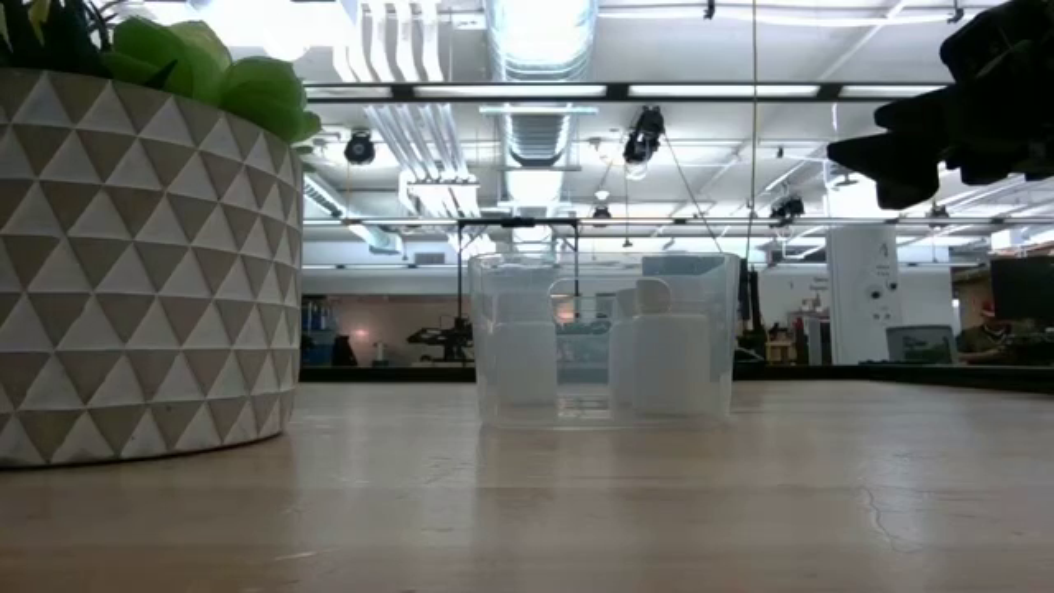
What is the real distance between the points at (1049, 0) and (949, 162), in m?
0.104
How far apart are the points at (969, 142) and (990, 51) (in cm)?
9.2
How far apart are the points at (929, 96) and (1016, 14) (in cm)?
9.3
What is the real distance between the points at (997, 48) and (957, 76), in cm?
3.4
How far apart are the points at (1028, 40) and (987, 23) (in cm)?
2.7
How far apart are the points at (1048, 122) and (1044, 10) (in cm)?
8.5
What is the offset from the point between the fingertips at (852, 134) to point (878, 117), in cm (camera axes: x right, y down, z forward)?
-0.1, -0.1, -2.9
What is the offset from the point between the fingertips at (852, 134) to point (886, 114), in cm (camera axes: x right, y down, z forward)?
0.3, -0.3, -3.1
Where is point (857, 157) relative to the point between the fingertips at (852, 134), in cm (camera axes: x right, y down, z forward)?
1.9, 0.9, 2.6
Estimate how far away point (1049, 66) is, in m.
0.339
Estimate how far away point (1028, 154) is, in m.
0.338
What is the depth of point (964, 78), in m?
0.387
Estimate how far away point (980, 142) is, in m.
0.322
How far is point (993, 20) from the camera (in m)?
0.351
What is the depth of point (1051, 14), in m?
0.329
